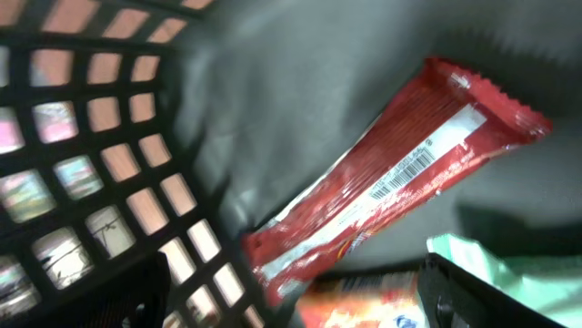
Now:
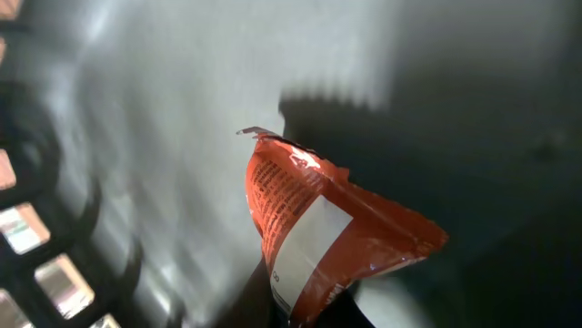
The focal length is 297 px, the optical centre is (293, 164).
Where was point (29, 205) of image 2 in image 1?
[160, 135]
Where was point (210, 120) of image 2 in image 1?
[311, 92]
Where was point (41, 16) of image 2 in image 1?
[212, 12]
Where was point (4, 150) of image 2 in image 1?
[152, 93]
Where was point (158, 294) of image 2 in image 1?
[237, 211]
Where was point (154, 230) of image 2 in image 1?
[245, 164]
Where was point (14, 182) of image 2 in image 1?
[151, 118]
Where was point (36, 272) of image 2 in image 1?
[163, 182]
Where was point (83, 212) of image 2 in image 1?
[188, 146]
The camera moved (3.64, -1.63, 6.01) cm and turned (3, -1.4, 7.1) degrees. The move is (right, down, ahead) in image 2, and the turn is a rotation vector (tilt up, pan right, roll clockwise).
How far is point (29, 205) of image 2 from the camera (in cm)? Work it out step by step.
In image 1: (160, 135)
Lens distortion: small
Without the rotation = (160, 135) rotated by (-3, 1.4, -7.1) degrees = (167, 167)
Shift in x = 167 - 29 = 138 px
Pixels from centre = 167 - 293 = -126 px
Depth = (focal length · move right - pixels from centre · move ahead) / shift = (297 · 3.64 - (-126) · 6.01) / 138 = (1081.08 - (-757.26)) / 138 = 1838.34 / 138 = 13.3 cm
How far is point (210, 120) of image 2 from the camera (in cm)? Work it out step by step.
In image 1: (311, 92)
Lens distortion: small
Without the rotation = (311, 92) rotated by (-3, 1.4, -7.1) degrees = (310, 106)
Shift in x = 310 - 210 = 100 px
Pixels from centre = 310 - 293 = 17 px
Depth = (focal length · move right - pixels from centre · move ahead) / shift = (297 · 3.64 - 17 · 6.01) / 100 = (1081.08 - 102.17) / 100 = 978.91 / 100 = 9.8 cm
